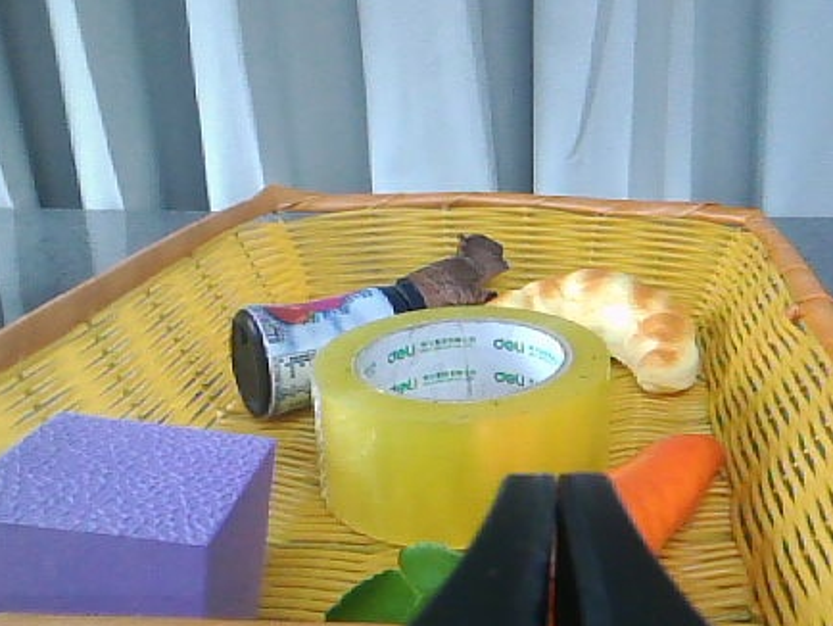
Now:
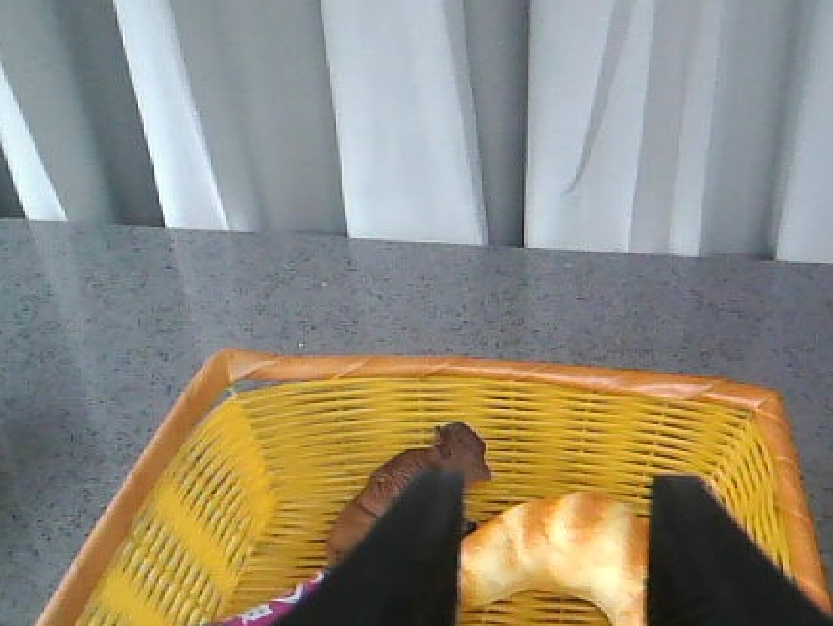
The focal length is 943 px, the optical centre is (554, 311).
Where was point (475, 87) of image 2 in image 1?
[487, 61]
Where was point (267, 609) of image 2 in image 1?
[312, 301]
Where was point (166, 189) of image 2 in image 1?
[214, 165]
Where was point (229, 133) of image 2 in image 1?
[274, 118]
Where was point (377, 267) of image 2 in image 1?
hidden
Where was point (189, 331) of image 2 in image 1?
hidden
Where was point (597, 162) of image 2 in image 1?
[595, 123]
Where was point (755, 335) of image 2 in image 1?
hidden
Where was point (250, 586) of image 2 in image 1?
hidden
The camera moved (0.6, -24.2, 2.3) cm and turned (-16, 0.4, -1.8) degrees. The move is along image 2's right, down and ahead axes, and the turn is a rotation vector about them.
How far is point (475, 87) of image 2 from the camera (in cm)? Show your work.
Match in image 1: (487, 61)
Lens distortion: small
Corrected for the turn = (487, 61) rotated by (16, -0.4, 1.8) degrees = (485, -255)
Disparity in y = -255 - 87 = -342 px
Pixels from centre = -255 - 311 = -566 px
Depth = (focal length × move down - pixels from centre × move ahead) / disparity = (943 × (-24.2) - (-566) × 2.3) / (-342) = (-22820.6 - (-1301.8)) / (-342) = -21518.8 / (-342) = 62.9 cm
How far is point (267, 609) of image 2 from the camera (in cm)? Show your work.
Match in image 1: (312, 301)
Lens distortion: small
Corrected for the turn = (312, 301) rotated by (16, -0.4, 1.8) degrees = (299, 21)
Disparity in y = 21 - 609 = -588 px
Pixels from centre = 21 - 311 = -290 px
Depth = (focal length × move down - pixels from centre × move ahead) / disparity = (943 × (-24.2) - (-290) × 2.3) / (-588) = (-22820.6 - (-667)) / (-588) = -22153.6 / (-588) = 37.7 cm
